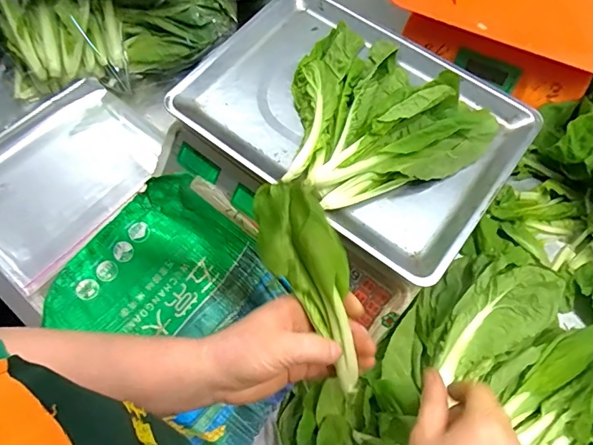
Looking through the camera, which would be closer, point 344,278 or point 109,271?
point 344,278

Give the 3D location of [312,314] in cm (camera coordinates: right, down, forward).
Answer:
(1.3, 7.3, 36.3)

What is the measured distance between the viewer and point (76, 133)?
0.637 meters

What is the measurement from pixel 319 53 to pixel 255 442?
42.1 centimetres

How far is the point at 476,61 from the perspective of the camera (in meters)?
0.573

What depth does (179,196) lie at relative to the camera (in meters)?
0.532

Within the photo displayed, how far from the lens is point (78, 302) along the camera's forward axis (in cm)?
50.7

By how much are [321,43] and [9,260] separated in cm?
43.9

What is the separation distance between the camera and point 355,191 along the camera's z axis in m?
0.444

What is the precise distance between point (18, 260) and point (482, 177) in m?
0.525

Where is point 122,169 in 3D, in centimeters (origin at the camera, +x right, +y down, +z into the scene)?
(-22.0, -6.8, 58.1)

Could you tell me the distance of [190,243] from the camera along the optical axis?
529mm

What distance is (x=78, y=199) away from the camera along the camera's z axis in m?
0.567

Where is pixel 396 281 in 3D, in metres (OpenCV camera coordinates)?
(0.097, 0.057, 0.440)

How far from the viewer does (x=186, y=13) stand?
0.593 m

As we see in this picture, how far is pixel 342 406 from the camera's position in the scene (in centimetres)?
43.1

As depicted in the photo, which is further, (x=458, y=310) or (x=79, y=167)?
(x=79, y=167)

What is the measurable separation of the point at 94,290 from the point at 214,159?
199 mm

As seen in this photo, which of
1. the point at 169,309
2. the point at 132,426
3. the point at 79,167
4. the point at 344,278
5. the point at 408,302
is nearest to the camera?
the point at 132,426

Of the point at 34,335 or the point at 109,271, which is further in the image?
the point at 109,271

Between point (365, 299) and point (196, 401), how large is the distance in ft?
0.637

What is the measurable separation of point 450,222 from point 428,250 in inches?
1.56

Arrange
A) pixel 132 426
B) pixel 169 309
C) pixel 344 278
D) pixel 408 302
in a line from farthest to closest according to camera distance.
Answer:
pixel 169 309 → pixel 408 302 → pixel 344 278 → pixel 132 426
